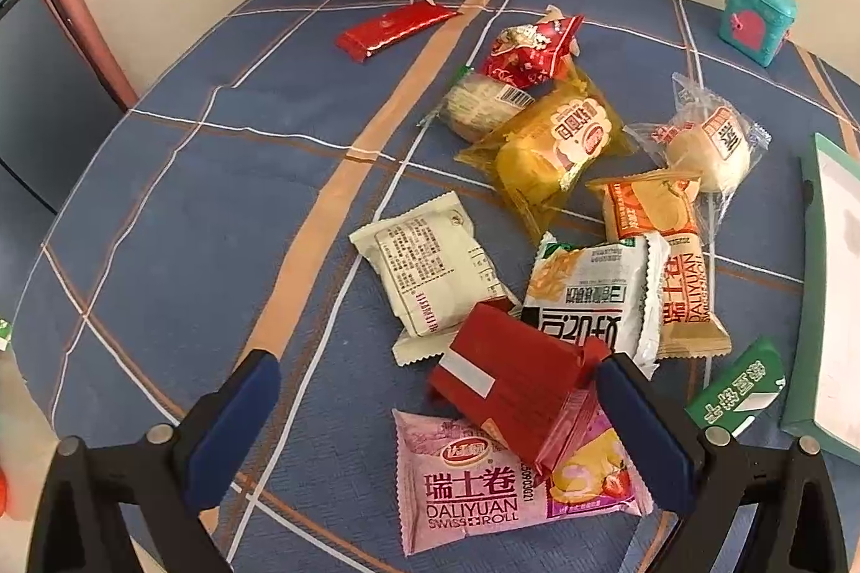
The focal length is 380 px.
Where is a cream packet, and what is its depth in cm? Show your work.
Position in the image: (429, 270)
Edge pixels: (385, 291), (477, 241)
Apparent size = sqrt((477 - 385)**2 + (291 - 241)**2) = 105 px
Physical size ~ 5.2 cm
Distance = focal length * physical size / apparent size = 380 * 5.2 / 105 = 18.8 cm
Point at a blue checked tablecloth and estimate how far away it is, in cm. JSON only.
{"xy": [193, 202], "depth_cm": 26.1}
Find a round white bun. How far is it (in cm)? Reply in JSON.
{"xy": [708, 153], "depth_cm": 17.1}
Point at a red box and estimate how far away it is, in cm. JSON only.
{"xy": [516, 382], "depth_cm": 12.7}
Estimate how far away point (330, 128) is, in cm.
27.5
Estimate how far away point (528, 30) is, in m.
0.239
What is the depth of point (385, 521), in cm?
14.0
